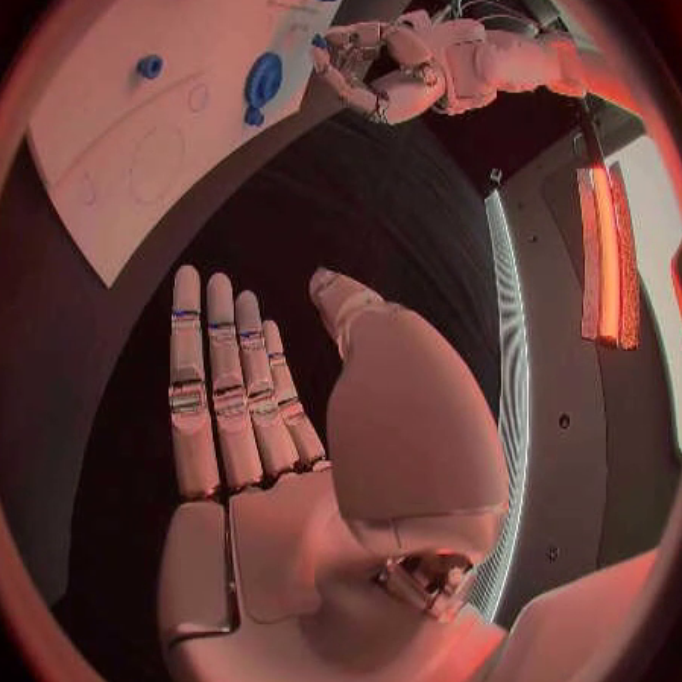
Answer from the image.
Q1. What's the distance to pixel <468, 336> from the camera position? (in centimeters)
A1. Roughly 118.6 cm from the viewpoint.

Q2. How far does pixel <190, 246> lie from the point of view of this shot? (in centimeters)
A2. I'd say 24.4 cm.

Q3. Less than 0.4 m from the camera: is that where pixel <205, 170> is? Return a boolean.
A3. true

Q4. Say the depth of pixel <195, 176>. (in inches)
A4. About 6.7 in from the camera.

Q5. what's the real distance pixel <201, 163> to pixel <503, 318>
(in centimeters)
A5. 231.8 cm

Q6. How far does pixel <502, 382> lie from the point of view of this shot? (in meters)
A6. 1.477 m.

